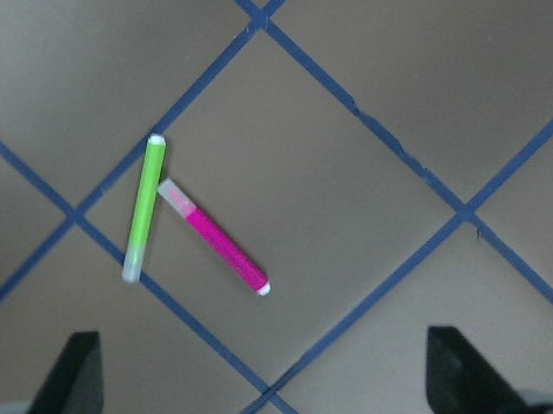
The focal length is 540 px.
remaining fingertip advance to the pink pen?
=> Around 306 millimeters
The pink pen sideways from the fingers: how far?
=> Left by 13 millimeters
